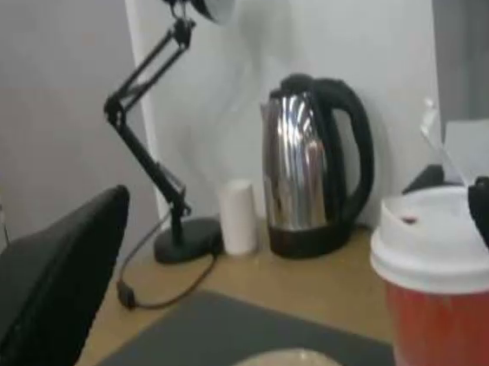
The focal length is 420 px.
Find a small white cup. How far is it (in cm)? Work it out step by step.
Location: (240, 214)
Edges: (219, 219), (257, 216)
Size in the image = √((257 - 219)² + (219 - 216)²) = 38 px
Actual size ≈ 7.1 cm
Depth = focal length × actual size / size in the image = 420 × 7.1 / 38 = 78.5 cm
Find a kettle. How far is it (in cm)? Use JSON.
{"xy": [315, 168], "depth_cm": 72.2}
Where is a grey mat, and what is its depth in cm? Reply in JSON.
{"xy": [227, 343], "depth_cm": 56.3}
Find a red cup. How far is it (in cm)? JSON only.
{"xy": [453, 343], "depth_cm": 21.9}
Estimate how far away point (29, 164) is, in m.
1.107
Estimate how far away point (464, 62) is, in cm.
75.4
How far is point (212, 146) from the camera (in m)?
1.070
